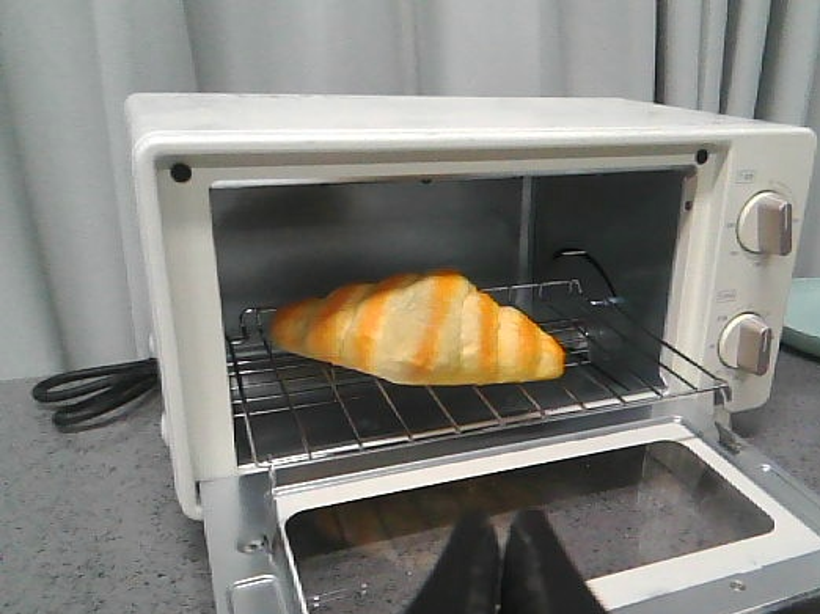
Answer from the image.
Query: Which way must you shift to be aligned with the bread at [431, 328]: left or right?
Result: Left.
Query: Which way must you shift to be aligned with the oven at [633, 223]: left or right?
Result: Right.
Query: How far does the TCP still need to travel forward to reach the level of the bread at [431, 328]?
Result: 25.4cm.
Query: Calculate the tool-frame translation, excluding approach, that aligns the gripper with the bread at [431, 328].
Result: Left: 3.1cm; down: 5.1cm.
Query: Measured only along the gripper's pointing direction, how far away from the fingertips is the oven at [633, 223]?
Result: 39.1cm.
